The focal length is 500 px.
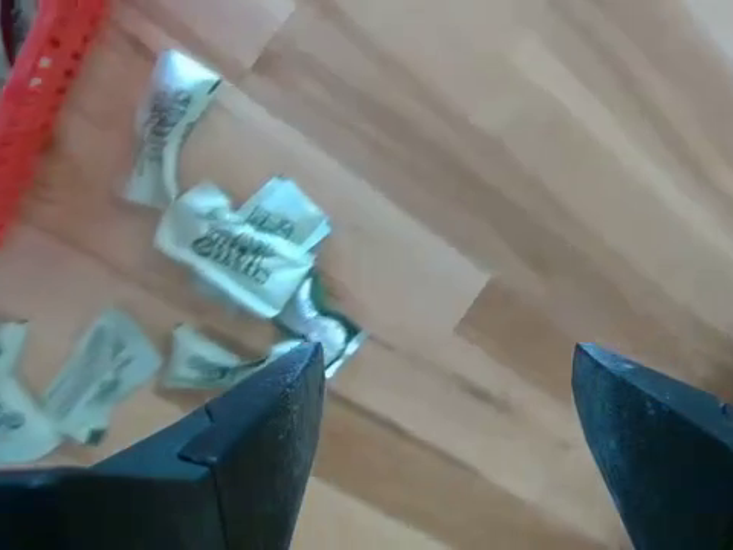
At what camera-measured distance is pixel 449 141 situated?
0.23m

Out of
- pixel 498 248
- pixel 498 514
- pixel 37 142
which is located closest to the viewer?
pixel 37 142

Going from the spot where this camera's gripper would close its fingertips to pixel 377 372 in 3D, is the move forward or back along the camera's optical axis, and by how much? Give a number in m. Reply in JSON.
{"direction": "forward", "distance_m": 0.134}

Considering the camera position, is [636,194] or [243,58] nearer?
[243,58]

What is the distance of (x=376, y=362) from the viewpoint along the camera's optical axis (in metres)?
0.24

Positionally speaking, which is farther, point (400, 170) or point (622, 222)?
point (622, 222)

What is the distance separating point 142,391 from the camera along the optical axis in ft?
0.75

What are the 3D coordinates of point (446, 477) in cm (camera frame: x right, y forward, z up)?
(4.3, 25.7, -10.7)

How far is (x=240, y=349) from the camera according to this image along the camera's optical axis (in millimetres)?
231

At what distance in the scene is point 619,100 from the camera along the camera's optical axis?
0.776ft

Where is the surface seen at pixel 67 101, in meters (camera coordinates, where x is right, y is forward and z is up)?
(-0.118, 0.205, 0.069)

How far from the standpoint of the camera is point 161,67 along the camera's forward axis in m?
0.21

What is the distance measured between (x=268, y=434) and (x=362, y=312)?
0.529 feet

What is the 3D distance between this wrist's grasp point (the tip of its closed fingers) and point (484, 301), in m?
0.14

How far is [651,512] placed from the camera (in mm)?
75

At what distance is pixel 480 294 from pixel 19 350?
0.20m

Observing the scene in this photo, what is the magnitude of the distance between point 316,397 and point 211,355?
14.1cm

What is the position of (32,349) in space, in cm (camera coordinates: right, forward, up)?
(-14.0, 21.9, -3.1)

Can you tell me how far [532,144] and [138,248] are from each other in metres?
0.18

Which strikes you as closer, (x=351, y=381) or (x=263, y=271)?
(x=263, y=271)

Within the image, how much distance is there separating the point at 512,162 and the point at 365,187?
0.07 m

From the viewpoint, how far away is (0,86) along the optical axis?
193 millimetres

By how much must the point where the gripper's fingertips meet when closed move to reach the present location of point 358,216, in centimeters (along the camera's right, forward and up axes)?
(-2.3, 12.1, 4.6)

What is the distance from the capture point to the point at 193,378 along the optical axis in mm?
228

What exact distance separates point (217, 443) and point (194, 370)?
0.17m

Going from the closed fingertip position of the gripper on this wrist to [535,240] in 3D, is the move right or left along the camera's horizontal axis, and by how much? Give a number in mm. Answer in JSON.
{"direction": "right", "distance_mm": 65}

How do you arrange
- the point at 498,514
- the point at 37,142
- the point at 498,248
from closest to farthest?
the point at 37,142
the point at 498,248
the point at 498,514
